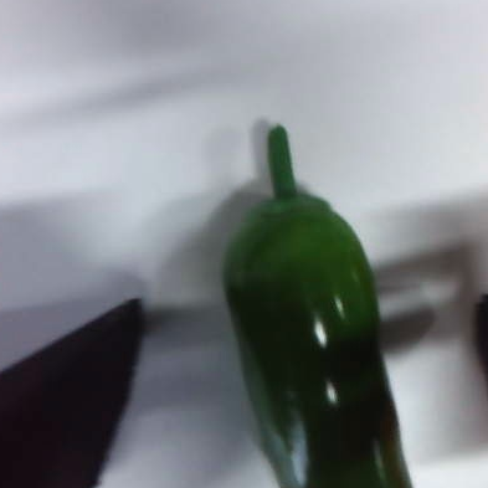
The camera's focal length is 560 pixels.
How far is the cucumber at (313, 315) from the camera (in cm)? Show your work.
True size ≈ 3.1 cm
Opposite edges: (234, 330), (378, 303)
Size in the image = √((378 − 234)² + (330 − 303)²) = 147 px
Depth = focal length × true size / size in the image = 560 × 3.1 / 147 = 11.8 cm
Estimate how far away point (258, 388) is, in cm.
11.6
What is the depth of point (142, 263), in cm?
14.5
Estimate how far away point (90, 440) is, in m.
0.11
